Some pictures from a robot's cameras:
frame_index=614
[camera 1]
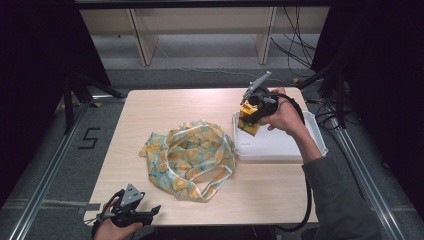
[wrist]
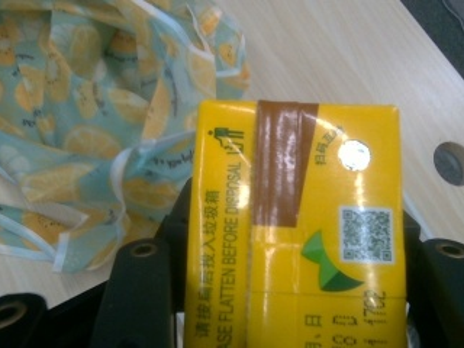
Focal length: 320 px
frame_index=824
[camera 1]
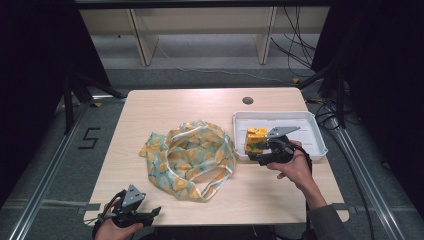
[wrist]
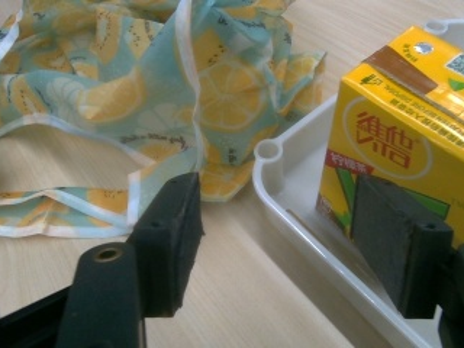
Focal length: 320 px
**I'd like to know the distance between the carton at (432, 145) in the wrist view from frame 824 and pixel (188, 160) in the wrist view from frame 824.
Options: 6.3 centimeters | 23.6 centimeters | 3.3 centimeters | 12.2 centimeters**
12.2 centimeters

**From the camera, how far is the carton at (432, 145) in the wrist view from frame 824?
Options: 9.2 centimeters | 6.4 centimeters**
9.2 centimeters

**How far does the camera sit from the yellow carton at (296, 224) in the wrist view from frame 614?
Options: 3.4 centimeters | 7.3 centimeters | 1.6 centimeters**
7.3 centimeters

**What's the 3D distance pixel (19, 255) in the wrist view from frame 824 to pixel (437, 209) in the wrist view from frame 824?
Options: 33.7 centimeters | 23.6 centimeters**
23.6 centimeters

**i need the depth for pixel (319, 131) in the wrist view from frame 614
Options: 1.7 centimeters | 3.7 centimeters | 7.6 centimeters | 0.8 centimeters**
7.6 centimeters

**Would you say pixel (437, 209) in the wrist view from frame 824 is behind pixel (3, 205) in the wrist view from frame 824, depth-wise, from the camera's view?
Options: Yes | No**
No

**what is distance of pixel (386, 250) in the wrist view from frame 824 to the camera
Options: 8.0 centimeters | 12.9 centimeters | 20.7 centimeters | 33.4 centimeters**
8.0 centimeters

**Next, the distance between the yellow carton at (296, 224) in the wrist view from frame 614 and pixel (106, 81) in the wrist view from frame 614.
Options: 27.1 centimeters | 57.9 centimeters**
27.1 centimeters

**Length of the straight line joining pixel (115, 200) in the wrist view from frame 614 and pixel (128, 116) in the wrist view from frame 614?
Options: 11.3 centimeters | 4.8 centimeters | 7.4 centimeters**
7.4 centimeters

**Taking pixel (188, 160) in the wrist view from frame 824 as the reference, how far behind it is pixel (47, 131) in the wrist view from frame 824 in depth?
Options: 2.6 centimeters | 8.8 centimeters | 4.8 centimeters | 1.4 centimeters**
8.8 centimeters

